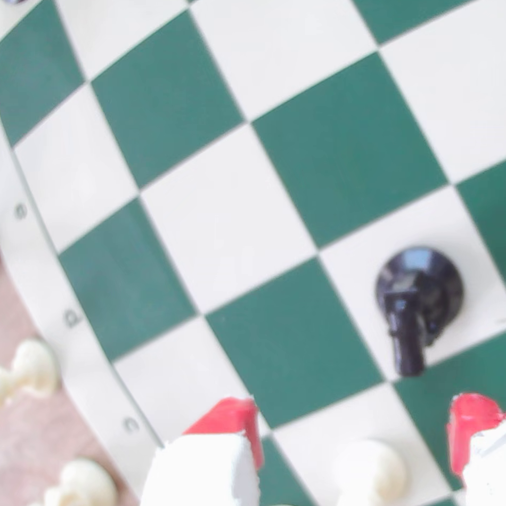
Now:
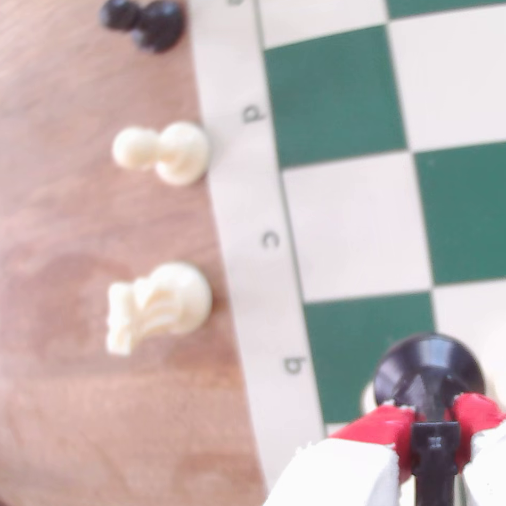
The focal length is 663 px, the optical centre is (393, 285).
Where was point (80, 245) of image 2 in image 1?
[6, 457]
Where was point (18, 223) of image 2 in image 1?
out of view
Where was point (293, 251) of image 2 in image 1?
[153, 428]
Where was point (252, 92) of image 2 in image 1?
[64, 298]
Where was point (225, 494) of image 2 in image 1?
out of view
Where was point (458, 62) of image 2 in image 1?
[213, 208]
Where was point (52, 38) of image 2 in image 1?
out of view
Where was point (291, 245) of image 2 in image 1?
[149, 423]
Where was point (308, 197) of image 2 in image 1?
[144, 379]
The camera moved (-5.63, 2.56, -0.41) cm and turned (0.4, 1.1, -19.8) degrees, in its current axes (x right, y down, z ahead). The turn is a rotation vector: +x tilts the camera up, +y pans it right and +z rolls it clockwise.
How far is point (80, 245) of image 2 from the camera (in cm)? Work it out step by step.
Match in image 1: (6, 457)
Lens distortion: too large to triangulate
Depth ≈ 19.5 cm
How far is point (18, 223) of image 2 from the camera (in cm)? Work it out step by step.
Match in image 1: out of view, so can't triangulate
Depth ≈ 19.9 cm
